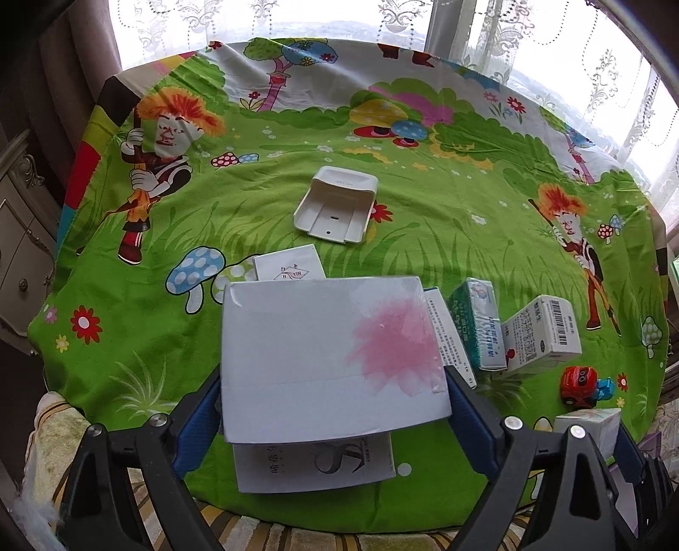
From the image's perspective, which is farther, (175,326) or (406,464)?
(175,326)

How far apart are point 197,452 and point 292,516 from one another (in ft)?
0.33

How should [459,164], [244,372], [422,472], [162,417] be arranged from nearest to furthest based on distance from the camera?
1. [162,417]
2. [244,372]
3. [422,472]
4. [459,164]

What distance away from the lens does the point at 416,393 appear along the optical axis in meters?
0.09

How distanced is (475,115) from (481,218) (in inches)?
9.57

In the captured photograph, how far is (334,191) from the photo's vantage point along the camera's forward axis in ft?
0.76

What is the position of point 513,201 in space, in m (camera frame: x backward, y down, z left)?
(-0.288, -0.128, -0.250)

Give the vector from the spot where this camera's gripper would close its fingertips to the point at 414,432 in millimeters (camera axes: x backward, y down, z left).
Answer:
(-22, 59, -54)

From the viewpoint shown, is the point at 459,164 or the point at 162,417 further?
the point at 459,164

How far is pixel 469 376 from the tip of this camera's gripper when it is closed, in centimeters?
8.5

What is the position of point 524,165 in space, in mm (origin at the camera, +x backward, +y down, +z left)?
(-314, -213, -316)

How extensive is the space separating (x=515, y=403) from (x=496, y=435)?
0.15 metres

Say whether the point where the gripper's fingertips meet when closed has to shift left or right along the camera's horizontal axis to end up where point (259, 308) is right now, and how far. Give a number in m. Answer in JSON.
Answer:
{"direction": "left", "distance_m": 0.029}

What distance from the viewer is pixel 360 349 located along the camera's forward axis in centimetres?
9.8

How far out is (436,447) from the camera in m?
0.15

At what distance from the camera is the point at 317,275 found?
15.7cm

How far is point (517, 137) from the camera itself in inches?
12.58

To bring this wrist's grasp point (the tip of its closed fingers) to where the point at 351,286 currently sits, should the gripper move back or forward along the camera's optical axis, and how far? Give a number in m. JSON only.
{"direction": "back", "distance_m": 0.021}

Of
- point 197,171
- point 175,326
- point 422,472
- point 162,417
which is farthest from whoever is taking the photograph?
point 197,171

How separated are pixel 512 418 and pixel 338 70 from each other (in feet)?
1.57

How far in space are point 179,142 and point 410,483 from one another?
1.354 feet

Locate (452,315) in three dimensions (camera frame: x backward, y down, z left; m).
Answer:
(-0.191, 0.017, -0.092)

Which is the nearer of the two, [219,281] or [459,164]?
[219,281]

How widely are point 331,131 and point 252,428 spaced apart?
37.2 centimetres

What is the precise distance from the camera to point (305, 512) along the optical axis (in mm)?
121

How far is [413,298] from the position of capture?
0.364 ft

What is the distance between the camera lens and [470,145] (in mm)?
326
